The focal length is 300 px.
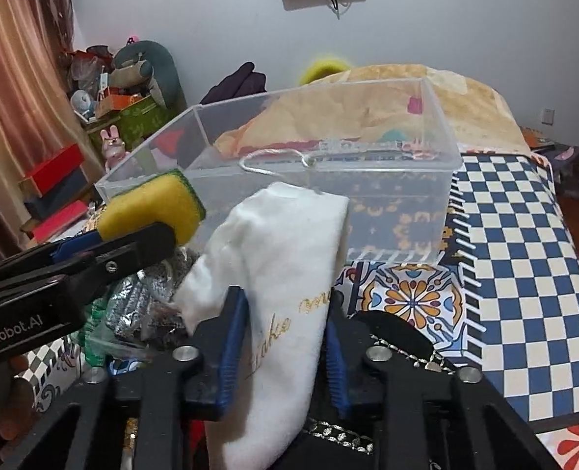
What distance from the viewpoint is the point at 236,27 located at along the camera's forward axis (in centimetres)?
134.0

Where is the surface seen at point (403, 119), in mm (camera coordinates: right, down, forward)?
(109, -108, 259)

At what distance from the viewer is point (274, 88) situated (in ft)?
5.091

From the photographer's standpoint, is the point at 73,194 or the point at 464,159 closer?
the point at 464,159

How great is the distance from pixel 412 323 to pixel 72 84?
2.312 metres

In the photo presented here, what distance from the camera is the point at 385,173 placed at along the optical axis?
0.137m

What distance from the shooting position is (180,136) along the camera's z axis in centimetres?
29.6

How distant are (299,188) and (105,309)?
0.139m

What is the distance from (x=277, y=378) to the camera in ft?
0.299

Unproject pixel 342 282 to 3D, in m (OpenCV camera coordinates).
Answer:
(0.032, 0.029, 0.182)

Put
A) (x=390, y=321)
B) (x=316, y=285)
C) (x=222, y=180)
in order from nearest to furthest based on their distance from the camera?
(x=316, y=285), (x=390, y=321), (x=222, y=180)

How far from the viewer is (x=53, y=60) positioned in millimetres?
1296

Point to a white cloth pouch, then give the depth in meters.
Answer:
(282,291), 0.108 meters

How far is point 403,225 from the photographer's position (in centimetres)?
15.8

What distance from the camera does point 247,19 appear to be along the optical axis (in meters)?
1.302

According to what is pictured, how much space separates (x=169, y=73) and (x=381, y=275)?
1.803 m

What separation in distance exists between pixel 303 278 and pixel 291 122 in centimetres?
23.1

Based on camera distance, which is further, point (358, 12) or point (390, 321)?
point (358, 12)
